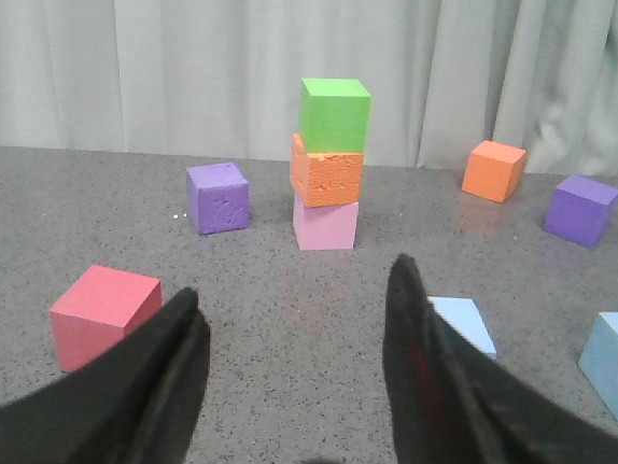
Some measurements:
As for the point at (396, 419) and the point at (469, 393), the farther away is the point at (396, 419).
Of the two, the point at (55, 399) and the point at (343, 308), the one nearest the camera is the point at (55, 399).
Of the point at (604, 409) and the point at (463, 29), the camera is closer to the point at (604, 409).
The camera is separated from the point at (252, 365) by four hundred forty-four millimetres.
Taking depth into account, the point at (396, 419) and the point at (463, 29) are six hundred ninety-six millimetres apart.
